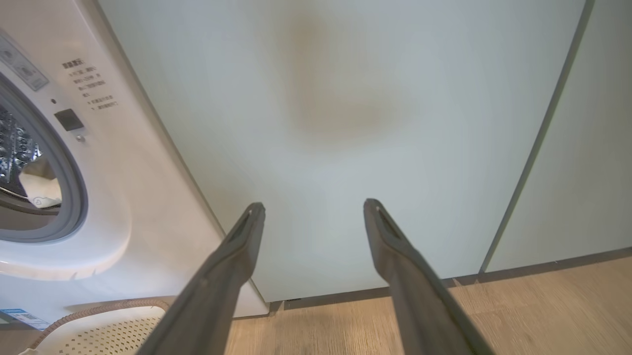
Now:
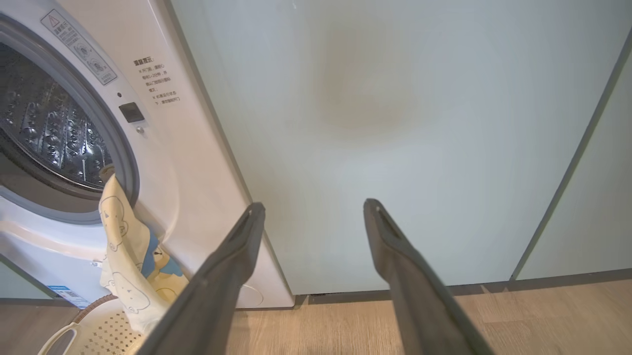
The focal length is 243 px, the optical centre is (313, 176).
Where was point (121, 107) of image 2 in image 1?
[57, 115]
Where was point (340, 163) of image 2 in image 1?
[300, 166]
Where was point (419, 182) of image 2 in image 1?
[383, 182]
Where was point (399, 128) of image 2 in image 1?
[357, 128]
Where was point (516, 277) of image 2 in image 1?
[485, 269]
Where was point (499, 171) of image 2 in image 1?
[461, 168]
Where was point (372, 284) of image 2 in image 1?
[348, 285]
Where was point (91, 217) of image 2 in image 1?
[40, 234]
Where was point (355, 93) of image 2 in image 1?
[309, 92]
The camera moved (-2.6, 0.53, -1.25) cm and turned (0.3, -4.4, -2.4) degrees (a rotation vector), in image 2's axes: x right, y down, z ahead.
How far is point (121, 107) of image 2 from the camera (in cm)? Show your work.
Match in image 1: (57, 115)
Lens distortion: too large to triangulate
Depth by eye ~ 28.2 cm
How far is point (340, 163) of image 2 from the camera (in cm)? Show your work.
Match in image 1: (300, 166)
Lens distortion: small
Without the rotation = (300, 166) rotated by (-0.3, 4.4, 2.4) degrees = (319, 167)
Parallax in x = 319 - 340 = -21 px
Pixels from centre = 319 - 313 = 6 px
Depth = (focal length * move right - pixels from centre * move ahead) / parallax = (243 * (-2.6) - 6 * (-1.25)) / (-21) = (-631.8 - (-7.5)) / (-21) = -624.3 / (-21) = 29.7 cm
